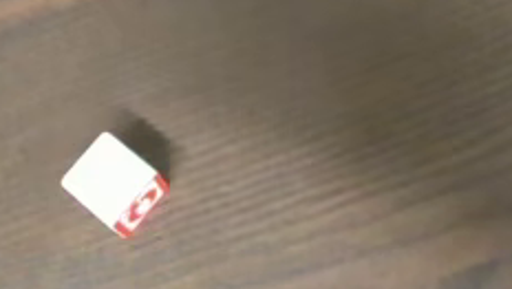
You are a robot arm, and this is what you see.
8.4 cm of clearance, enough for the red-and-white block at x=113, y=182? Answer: Yes.
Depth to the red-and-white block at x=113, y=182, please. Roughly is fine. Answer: 30 cm.
